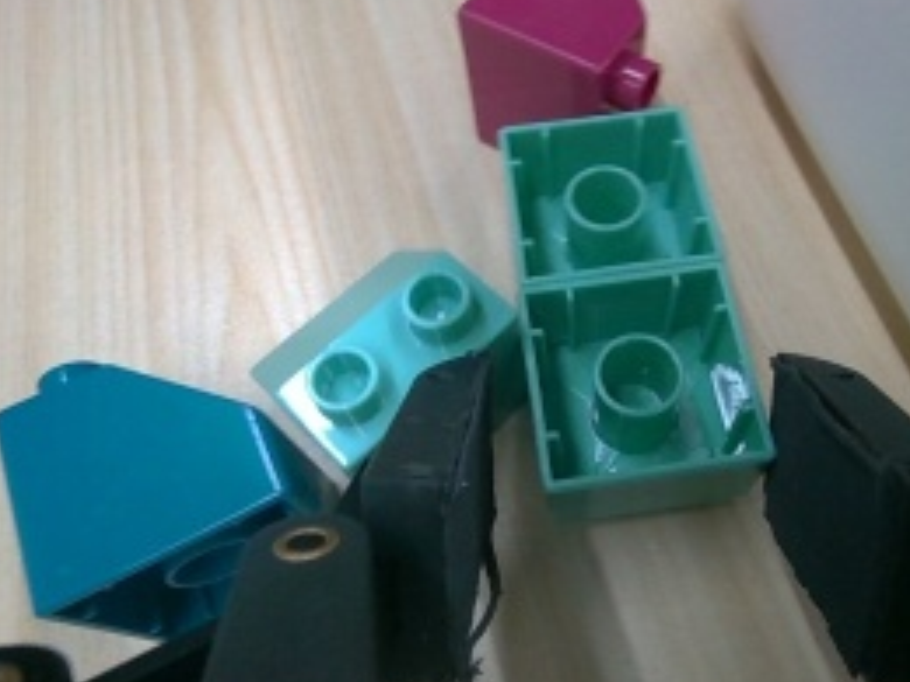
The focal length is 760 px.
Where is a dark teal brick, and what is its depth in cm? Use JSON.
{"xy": [141, 477], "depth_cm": 9.4}
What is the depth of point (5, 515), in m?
0.125
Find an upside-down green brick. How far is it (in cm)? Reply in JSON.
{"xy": [631, 379], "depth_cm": 9.9}
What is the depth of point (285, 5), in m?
0.176
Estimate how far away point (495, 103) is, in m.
0.143
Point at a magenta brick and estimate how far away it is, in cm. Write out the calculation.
Position in the image: (554, 26)
Opposite edges: (467, 54), (645, 15)
Span in pixels = √((645 - 467)² + (54 - 15)²) = 182 px
Actual span ≈ 3.2 cm
Depth = focal length × actual span / span in pixels = 760 × 3.2 / 182 = 13.4 cm
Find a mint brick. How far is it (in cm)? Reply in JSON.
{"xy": [386, 354], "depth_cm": 9.4}
